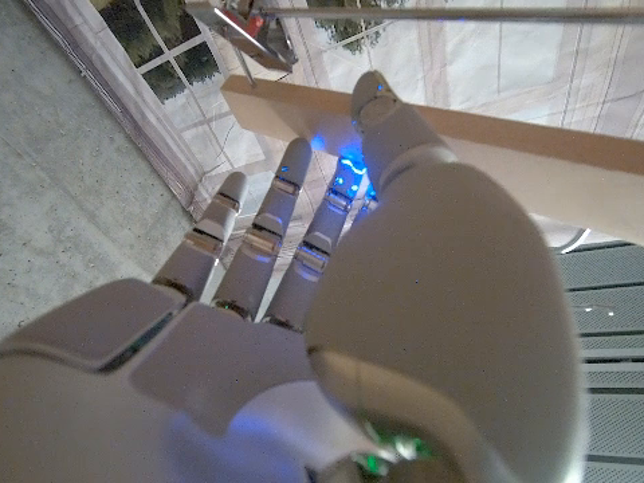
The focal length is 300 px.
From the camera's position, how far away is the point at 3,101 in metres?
0.51

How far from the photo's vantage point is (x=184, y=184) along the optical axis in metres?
0.77

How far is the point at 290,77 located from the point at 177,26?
20.9 centimetres

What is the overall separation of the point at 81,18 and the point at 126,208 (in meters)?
0.35

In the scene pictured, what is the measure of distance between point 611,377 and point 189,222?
1667 mm

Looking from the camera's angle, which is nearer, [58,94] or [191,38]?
[191,38]

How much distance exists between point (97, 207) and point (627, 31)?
964 mm

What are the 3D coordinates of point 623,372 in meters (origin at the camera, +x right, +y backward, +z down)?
(1.172, -1.205, 0.475)

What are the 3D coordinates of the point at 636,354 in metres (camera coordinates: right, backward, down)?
(1.213, -1.198, 0.409)

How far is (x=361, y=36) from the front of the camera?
1.641 feet

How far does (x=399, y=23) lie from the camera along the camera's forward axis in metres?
0.48

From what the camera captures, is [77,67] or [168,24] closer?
[168,24]

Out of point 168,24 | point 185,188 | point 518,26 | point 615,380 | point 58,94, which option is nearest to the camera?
point 518,26

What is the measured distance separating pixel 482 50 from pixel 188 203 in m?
0.72

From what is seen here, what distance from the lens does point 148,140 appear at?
0.69 m

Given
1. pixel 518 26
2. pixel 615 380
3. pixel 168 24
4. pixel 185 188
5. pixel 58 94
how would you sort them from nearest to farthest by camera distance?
1. pixel 518 26
2. pixel 168 24
3. pixel 58 94
4. pixel 185 188
5. pixel 615 380

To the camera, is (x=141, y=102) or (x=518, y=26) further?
(x=141, y=102)

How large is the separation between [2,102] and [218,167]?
37.7 cm

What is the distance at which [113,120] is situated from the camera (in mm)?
707

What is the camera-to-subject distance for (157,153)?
0.71 m

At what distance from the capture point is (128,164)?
2.376 ft

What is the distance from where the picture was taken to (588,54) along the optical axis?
1.560 ft

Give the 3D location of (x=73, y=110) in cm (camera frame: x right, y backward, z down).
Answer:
(-53.0, -61.8, -25.6)
